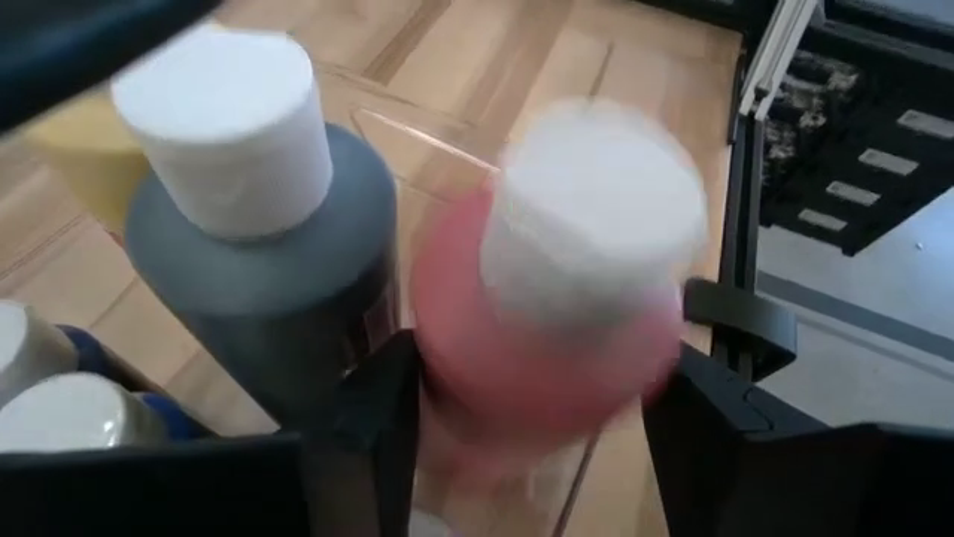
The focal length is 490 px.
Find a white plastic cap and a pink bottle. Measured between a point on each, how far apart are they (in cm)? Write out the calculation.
White plastic cap: pixel (216, 97), depth: about 6.8 cm
Pink bottle: pixel (555, 258), depth: about 5.7 cm
Difference in the image plane: about 5.2 cm
Depth difference = 6.8 - 5.7 = 1.1 cm
Straight-line distance = sqrt(difference in the image plane^2 + depth difference^2) = sqrt(5.2^2 + 1.1^2) = 5.3 cm
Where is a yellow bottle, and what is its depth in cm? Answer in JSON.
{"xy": [78, 136], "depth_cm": 9.5}
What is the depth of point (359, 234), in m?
0.089
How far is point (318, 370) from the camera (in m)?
0.109
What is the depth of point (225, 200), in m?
0.073
